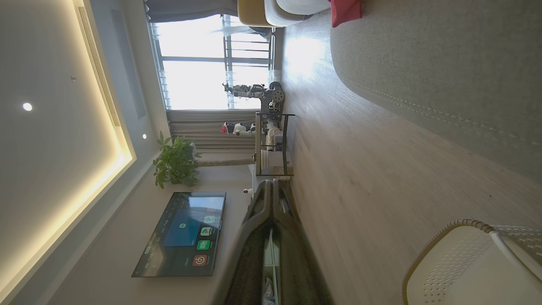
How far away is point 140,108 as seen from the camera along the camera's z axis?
3.641m

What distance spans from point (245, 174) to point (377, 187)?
2.501m

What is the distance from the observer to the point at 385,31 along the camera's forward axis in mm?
320

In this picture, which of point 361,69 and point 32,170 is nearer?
point 361,69

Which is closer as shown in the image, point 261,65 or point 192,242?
point 192,242

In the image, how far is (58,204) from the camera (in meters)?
2.304

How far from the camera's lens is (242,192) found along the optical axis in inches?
112.40

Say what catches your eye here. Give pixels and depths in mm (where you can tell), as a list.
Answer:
- seat (424, 64)
- basket (457, 250): 342 mm

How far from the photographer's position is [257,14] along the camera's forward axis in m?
2.380

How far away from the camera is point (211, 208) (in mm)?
2542

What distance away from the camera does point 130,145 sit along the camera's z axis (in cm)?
329.6

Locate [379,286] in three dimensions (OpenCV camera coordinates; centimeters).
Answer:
(41.6, 51.7, 78.9)

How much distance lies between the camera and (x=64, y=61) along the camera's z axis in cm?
240.5

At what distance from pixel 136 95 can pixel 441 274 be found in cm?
424.0

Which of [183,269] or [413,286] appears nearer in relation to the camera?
[413,286]

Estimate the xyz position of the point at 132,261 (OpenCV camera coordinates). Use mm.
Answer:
(-1374, 1104, 2068)

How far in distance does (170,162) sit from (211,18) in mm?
2230

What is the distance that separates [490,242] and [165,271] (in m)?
2.257
